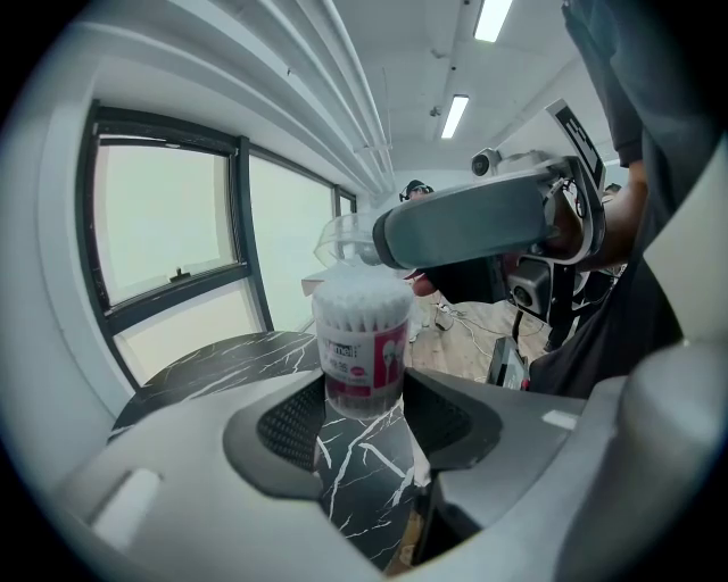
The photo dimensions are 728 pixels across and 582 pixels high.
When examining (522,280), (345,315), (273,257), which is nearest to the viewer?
(345,315)

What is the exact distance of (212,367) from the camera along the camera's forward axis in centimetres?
41.4

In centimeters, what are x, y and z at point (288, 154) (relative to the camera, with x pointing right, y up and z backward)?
(-65.7, 115.8, -120.5)

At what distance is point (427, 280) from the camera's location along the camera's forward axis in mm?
128

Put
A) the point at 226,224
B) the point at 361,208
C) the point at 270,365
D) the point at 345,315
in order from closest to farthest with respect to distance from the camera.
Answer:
the point at 345,315 → the point at 270,365 → the point at 226,224 → the point at 361,208

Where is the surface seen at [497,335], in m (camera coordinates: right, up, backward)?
(1.457, -0.536, -1.570)

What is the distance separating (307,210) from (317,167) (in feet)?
1.63

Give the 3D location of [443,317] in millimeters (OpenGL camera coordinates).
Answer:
(1007, -393, -2070)

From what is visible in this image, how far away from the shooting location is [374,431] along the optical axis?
28.0 cm

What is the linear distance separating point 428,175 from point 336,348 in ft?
15.57

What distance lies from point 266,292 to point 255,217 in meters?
0.60

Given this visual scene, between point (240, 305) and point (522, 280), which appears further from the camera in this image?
point (240, 305)

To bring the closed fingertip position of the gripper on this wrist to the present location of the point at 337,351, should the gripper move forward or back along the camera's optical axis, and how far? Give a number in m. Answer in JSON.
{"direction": "back", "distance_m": 0.033}

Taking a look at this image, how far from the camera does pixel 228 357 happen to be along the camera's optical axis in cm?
47.0

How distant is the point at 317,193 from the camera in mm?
2008

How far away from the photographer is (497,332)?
162.8cm

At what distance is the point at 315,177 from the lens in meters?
1.85

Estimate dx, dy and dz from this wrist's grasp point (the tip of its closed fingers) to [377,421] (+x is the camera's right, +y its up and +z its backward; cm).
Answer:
(1.9, -22.4, -19.2)

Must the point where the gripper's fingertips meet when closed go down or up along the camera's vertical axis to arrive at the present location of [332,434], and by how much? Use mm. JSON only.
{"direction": "down", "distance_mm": 237}

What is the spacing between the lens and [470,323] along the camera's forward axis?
6.163ft

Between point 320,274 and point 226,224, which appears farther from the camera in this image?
point 320,274

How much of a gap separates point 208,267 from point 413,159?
15.087 ft

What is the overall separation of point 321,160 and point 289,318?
5.234 feet

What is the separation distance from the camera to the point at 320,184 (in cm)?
204.8

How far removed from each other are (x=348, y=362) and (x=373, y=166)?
2.89 meters

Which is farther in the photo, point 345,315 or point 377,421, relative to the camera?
point 377,421

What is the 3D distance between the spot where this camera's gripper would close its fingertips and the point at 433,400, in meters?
0.05
